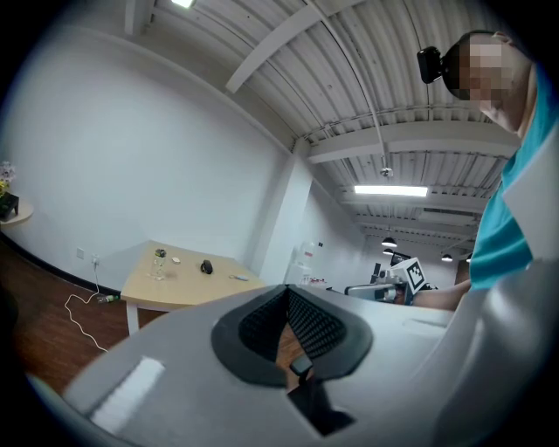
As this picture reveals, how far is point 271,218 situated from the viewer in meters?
1.705

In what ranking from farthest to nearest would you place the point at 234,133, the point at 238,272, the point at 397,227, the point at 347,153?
the point at 397,227 → the point at 347,153 → the point at 234,133 → the point at 238,272

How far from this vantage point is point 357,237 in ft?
14.548

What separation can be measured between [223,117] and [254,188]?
0.923 meters

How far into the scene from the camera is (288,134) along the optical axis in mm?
1771

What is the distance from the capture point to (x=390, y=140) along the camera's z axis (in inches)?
40.95

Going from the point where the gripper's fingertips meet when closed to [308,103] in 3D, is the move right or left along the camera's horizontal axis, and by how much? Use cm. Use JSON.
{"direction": "right", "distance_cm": 34.1}

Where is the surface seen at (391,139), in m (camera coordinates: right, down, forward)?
(1.219, -0.923, 1.035)

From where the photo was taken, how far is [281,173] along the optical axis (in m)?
1.866

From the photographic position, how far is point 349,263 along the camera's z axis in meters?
4.181

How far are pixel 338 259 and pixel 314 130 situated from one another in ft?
10.868

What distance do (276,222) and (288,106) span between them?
152.8cm

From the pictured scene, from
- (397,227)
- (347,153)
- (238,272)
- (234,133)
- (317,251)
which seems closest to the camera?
(238,272)

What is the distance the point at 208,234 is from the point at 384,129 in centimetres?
232.8

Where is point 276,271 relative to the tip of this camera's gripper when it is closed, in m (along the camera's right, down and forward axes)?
(-0.055, 0.584, 1.598)

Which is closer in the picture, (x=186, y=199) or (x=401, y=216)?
(x=186, y=199)

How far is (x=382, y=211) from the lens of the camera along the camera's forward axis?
10.775 ft

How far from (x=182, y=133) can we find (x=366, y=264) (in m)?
5.532

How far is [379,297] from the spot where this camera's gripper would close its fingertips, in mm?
213

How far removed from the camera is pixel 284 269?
1.806 meters

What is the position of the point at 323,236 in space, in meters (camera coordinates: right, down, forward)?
(0.974, 0.282, 2.856)

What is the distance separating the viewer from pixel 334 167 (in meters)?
2.299

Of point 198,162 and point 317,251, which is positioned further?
point 317,251

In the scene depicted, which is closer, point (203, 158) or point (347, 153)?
point (203, 158)

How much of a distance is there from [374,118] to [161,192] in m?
2.056

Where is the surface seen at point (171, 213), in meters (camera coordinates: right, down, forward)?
(-1.010, -0.095, 1.030)

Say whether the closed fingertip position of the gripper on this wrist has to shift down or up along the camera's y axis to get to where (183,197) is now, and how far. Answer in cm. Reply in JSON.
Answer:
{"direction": "up", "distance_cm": 30.1}
